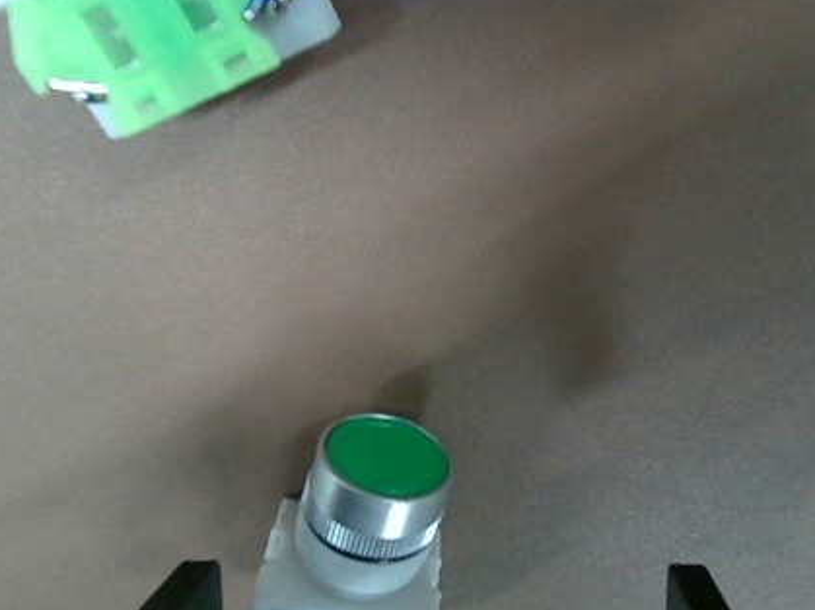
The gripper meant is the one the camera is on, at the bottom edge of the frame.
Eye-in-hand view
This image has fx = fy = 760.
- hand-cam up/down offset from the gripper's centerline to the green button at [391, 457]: Up: 33 mm.
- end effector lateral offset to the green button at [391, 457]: Left: 9 mm.
